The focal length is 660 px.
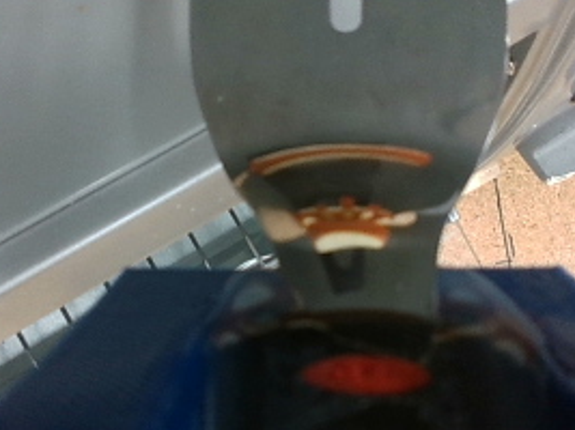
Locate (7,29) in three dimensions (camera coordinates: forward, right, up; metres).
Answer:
(0.139, -0.059, 0.039)

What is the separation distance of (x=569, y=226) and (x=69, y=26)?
13.61 inches

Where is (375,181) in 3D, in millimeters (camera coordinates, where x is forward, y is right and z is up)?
(94, 13, 5)

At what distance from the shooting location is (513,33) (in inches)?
6.92

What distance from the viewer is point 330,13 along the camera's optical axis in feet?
0.311

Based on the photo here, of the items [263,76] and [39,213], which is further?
[39,213]

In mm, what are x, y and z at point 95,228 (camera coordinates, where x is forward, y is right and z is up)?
(145, -42, -3)

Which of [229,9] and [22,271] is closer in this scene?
[229,9]

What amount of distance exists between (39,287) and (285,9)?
3.54 inches

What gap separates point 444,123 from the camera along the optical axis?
94 millimetres

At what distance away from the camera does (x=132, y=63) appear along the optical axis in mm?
140

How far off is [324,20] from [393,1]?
0.010 m

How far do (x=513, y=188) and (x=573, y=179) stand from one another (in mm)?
38

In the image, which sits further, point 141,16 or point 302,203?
point 141,16

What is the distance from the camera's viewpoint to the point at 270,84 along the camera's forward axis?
0.313 feet

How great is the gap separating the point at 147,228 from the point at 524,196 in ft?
1.008

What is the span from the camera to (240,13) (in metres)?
0.096

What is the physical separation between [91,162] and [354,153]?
2.70 inches

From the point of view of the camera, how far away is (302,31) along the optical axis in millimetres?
95

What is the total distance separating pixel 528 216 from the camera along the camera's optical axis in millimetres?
403

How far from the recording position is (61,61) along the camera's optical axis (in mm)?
140
